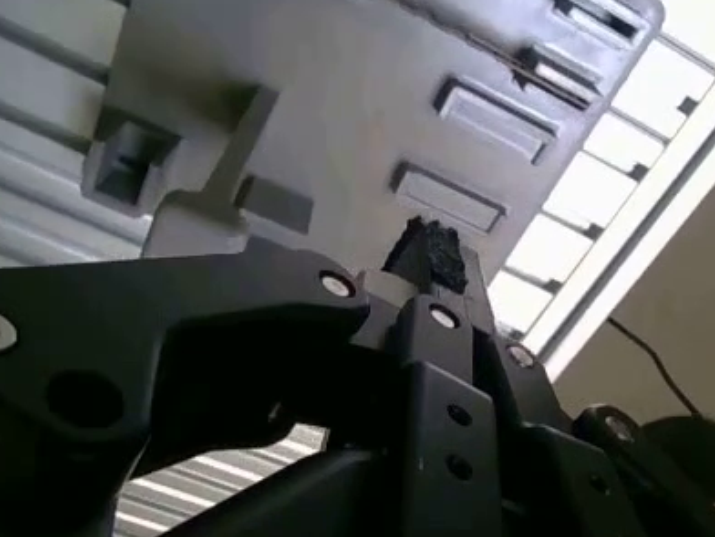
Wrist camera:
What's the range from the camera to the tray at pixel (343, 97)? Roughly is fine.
About 14in from the camera.

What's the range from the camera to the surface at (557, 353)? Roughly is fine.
About 17in from the camera.

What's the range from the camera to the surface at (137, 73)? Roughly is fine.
About 14in from the camera.

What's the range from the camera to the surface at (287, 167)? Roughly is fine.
About 14in from the camera.

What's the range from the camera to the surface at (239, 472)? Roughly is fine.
About 19in from the camera.

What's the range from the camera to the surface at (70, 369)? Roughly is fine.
About 3in from the camera.

